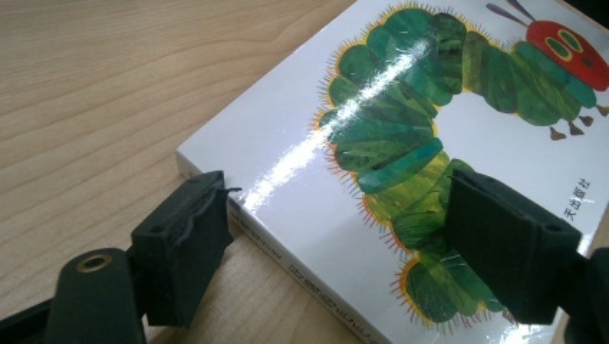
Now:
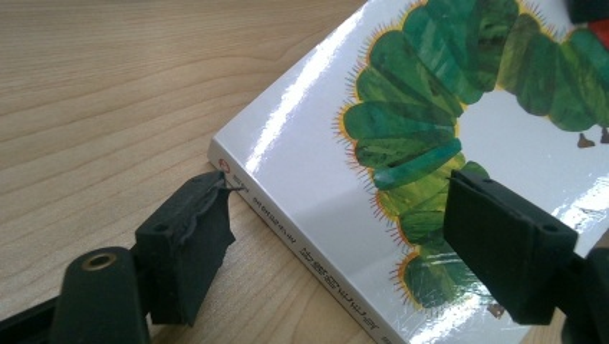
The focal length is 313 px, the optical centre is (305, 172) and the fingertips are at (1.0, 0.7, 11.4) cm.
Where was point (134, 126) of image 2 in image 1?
[116, 123]
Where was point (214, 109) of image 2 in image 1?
[203, 98]
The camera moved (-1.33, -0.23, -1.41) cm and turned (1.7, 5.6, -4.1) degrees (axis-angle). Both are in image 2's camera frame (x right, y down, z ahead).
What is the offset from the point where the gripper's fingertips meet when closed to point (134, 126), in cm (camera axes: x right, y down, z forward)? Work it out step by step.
Match in image 1: (116, 123)
Lens distortion: small
With the camera's turn undone = (116, 123) rotated by (-1.7, -5.6, 4.1) degrees = (77, 114)
Disparity in x = 77 - 134 = -57 px
Pixels from centre = 77 - 305 = -228 px
Depth = (focal length * move right - pixels from centre * move ahead) / disparity = (313 * (-1.33) - (-228) * (-1.41)) / (-57) = (-416.29 - 321.48) / (-57) = -737.77 / (-57) = 12.9 cm
Right of the camera = (x - centre x) * depth / focal length = (134 - 305) * 12.9 / 313 = -7.0 cm
Down from the camera = (y - centre y) * depth / focal length = (126 - 172) * 12.9 / 313 = -1.9 cm
From the fingertips = (right, down, depth) - fingertips = (-7.0, -1.9, 12.9) - (1.0, 0.7, 11.4) = (-8.0, -2.6, 1.5) cm
Between the fingers? no
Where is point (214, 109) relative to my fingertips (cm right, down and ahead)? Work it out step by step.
Match in image 1: (203, 98)
Lens distortion: small
With the camera's turn undone = (203, 98) rotated by (-1.7, -5.6, 4.1) degrees = (174, 97)
Disparity in x = 174 - 214 = -40 px
Pixels from centre = 174 - 305 = -131 px
Depth = (focal length * move right - pixels from centre * move ahead) / disparity = (313 * (-1.33) - (-131) * (-1.41)) / (-40) = (-416.29 - 184.71) / (-40) = -601 / (-40) = 15.0 cm
Right of the camera = (x - centre x) * depth / focal length = (214 - 305) * 15.0 / 313 = -4.4 cm
Down from the camera = (y - centre y) * depth / focal length = (109 - 172) * 15.0 / 313 = -3.0 cm
From the fingertips = (right, down, depth) - fingertips = (-4.4, -3.0, 15.0) - (1.0, 0.7, 11.4) = (-5.4, -3.7, 3.6) cm
Between the fingers? no
